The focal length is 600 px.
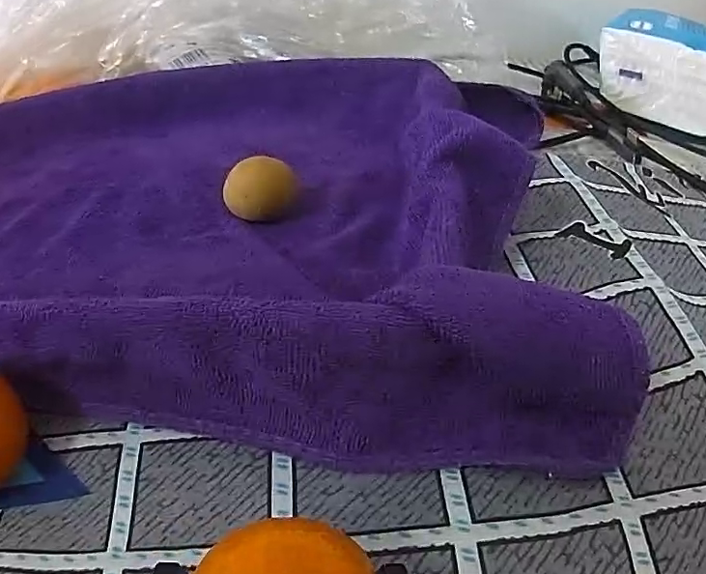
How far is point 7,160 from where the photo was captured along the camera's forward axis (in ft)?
1.035

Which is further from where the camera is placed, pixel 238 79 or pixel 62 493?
pixel 238 79

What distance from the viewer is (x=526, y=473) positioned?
0.464 ft

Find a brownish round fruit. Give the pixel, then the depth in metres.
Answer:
(260, 189), 0.220 metres

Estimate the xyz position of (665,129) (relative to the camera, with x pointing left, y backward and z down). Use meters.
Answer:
(-0.196, -0.331, -0.109)

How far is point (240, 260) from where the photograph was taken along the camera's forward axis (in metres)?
0.208

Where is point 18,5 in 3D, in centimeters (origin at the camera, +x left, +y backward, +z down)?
(23.4, -36.2, -22.8)

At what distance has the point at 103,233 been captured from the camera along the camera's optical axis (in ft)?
0.766

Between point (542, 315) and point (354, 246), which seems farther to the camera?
point (354, 246)

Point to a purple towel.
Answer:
[173, 284]

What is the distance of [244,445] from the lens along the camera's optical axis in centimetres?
15.1

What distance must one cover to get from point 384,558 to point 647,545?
0.064 m

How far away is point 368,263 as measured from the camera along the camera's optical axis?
0.668 feet

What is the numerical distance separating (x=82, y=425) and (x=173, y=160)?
0.164 meters

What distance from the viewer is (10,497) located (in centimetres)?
14.0

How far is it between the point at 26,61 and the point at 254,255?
0.989 ft

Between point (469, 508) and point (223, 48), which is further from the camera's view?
point (223, 48)

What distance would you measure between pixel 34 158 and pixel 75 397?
219 mm

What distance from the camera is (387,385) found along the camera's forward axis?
13.6cm
